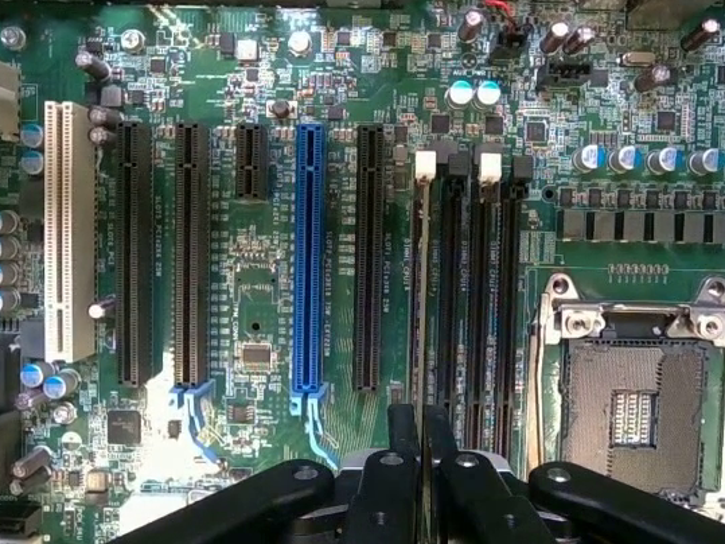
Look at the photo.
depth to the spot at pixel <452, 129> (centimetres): 18.4
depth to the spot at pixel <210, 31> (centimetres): 18.4
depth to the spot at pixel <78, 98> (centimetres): 18.6
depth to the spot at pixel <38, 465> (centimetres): 18.9
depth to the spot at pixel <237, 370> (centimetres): 19.2
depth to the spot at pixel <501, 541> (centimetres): 7.8
